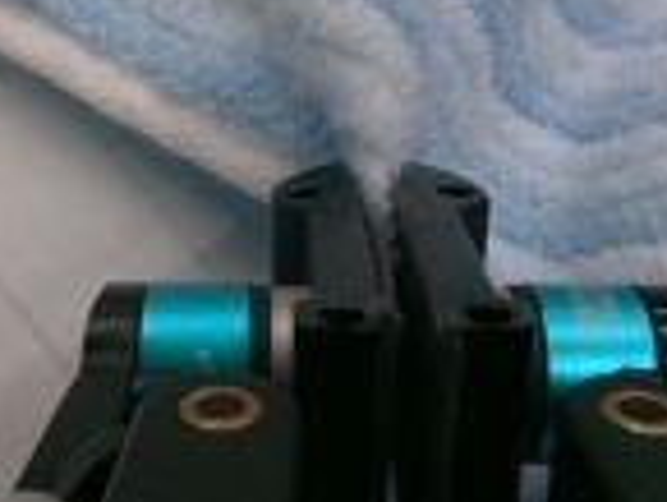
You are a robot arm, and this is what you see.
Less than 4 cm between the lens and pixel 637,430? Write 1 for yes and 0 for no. 0
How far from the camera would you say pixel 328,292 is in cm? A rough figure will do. 8 cm
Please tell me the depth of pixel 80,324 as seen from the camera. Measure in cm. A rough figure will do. 11 cm
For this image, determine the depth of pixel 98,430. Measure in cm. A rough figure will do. 8 cm
